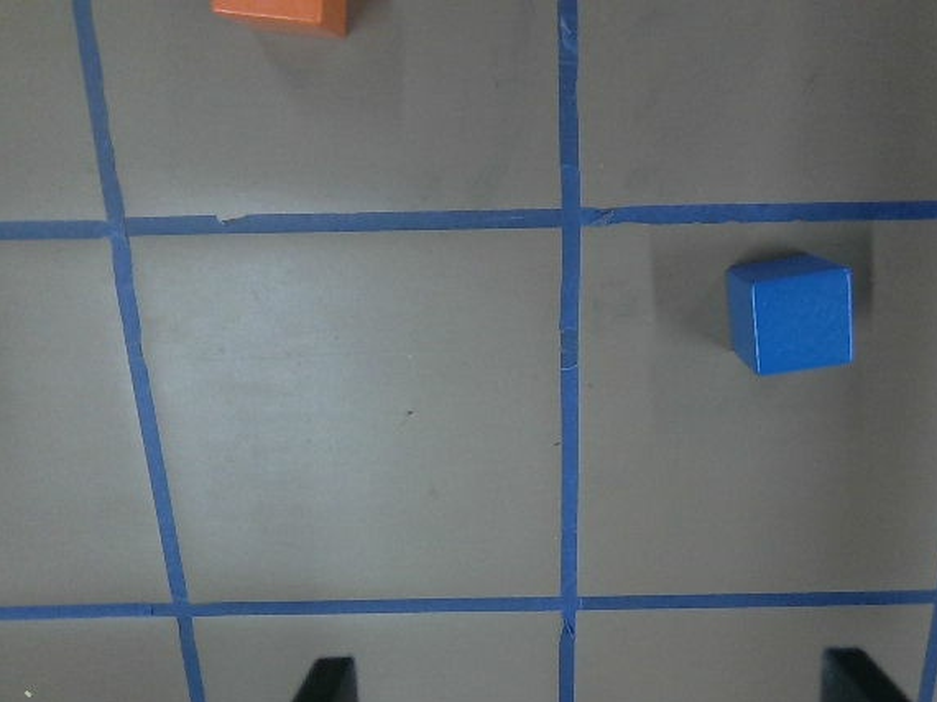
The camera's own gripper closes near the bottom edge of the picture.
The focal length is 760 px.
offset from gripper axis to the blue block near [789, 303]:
12 cm to the right, 8 cm up
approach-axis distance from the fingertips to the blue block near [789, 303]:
23 cm
